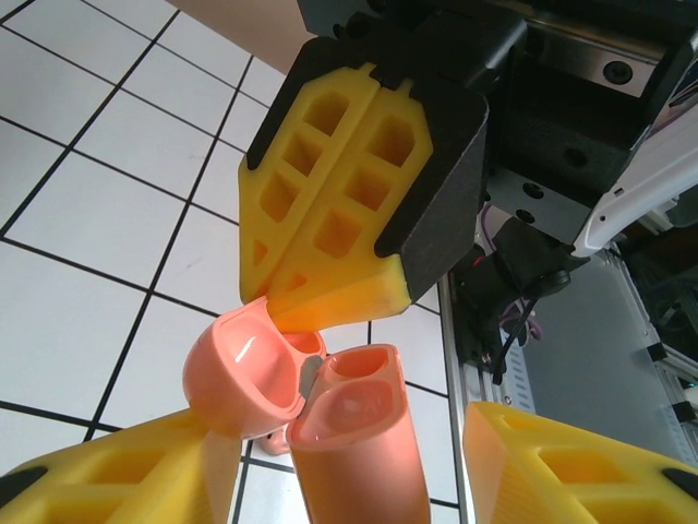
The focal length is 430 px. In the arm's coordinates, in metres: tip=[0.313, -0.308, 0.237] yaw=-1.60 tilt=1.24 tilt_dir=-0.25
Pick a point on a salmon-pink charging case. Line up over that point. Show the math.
Salmon-pink charging case: at (231, 357)
Spot straight below the gripper: (353, 421)
Offset right in the image ≈ -0.032 m
Offset up in the image ≈ 0.000 m
Image right, in the arm's axes = (cos(yaw), sin(yaw)) = (cos(-1.60), sin(-1.60)) = (-0.029, -1.000)
Image up, in the arm's axes = (-sin(yaw), cos(yaw)) = (1.000, -0.029)
Move = offset right · image right + offset up · image up = -0.032 · (-0.029, -1.000) + 0.000 · (1.000, -0.029) = (0.001, 0.032) m
Goal = tip + move = (0.313, -0.308) + (0.001, 0.032) = (0.314, -0.276) m
Length of the move = √(0.001² + 0.032²) = 0.032 m
Lined up already (within 0.02 m)? 0.032 ≥ 0.02, so no
